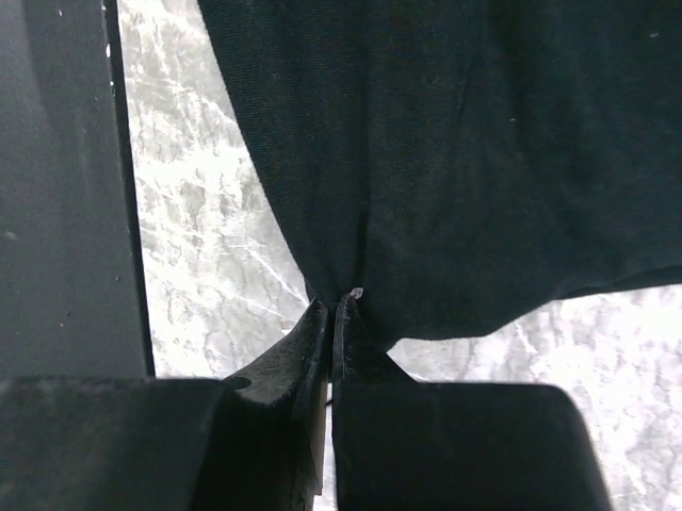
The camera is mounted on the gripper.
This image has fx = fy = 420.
Prompt: How far into the scene is the spot at pixel (188, 25), counting from the camera? Roughly is fine.
Response: ~173 mm

Prompt: Is the spot at pixel (652, 338) further away from the camera than the spot at pixel (617, 188)? Return a boolean.
Response: True

Prompt: What is the direct line distance between the spot at pixel (395, 81) and the spot at pixel (561, 66)? Roughly is fine.
Response: ~61 mm

Prompt: For this image, determine the depth of the spot at pixel (395, 81). Roughly is fine.
Response: ~164 mm

Prompt: depth of the spot at pixel (561, 66)
Roughly is fine.
Response: ~155 mm

Prompt: Give me the range from the camera to the spot at pixel (153, 371). Roughly is fine.
Response: ~224 mm

Prompt: Judge whether the spot at pixel (611, 18) lies more than 300 mm away from the camera. Return a boolean.
Response: False

